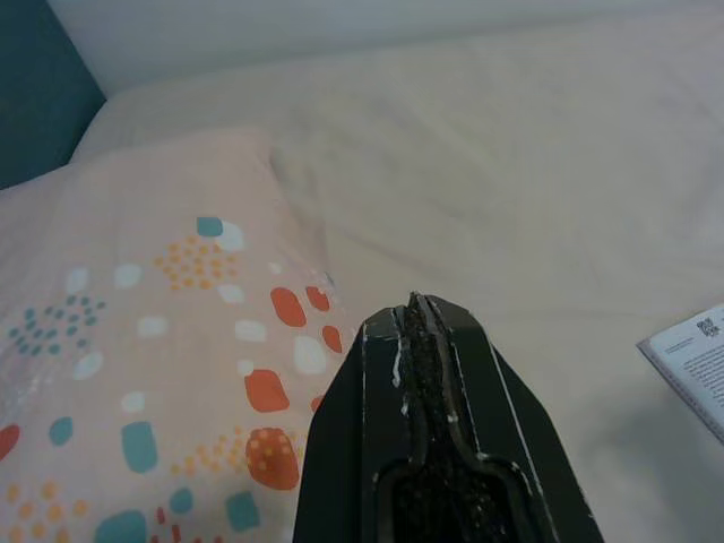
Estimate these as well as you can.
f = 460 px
additional distance the point at x=96, y=84 beyond the point at x=397, y=236: 278 millimetres
estimated depth of the point at x=651, y=405: 396 millimetres
direct distance the point at x=126, y=259–the point at x=264, y=145: 280 millimetres
measured depth of the point at x=436, y=62: 774 millimetres
the point at x=264, y=145 observed depth: 571 millimetres
the point at x=126, y=259 z-depth: 340 millimetres
